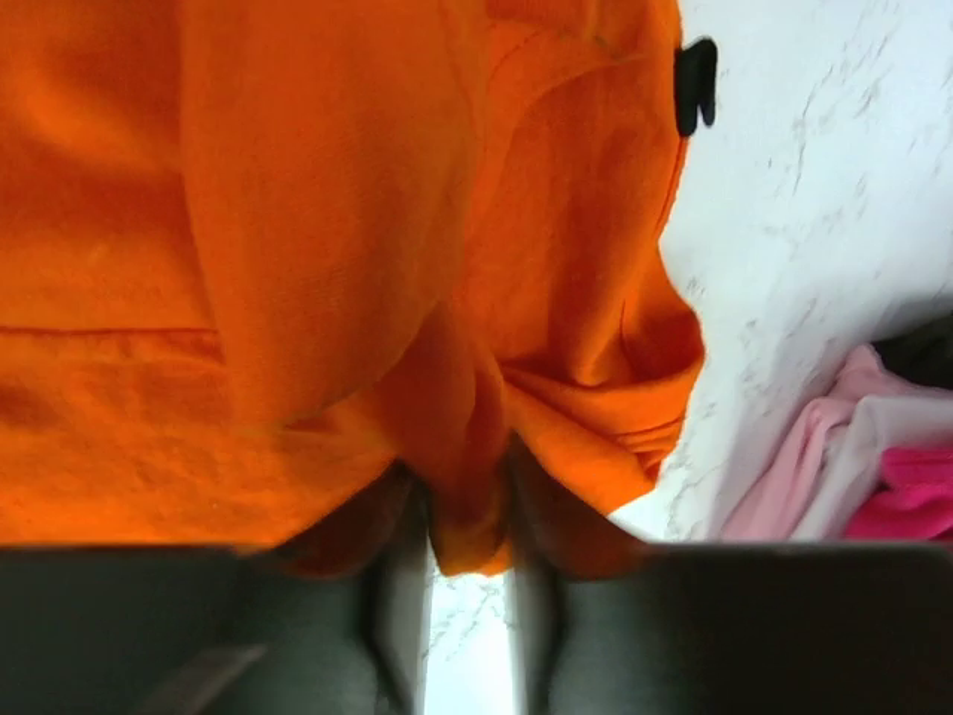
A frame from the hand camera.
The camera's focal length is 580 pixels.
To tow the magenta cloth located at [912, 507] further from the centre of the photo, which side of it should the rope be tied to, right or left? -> Right
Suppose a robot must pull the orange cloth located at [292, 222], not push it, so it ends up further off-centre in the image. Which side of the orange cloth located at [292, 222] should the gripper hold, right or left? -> Left
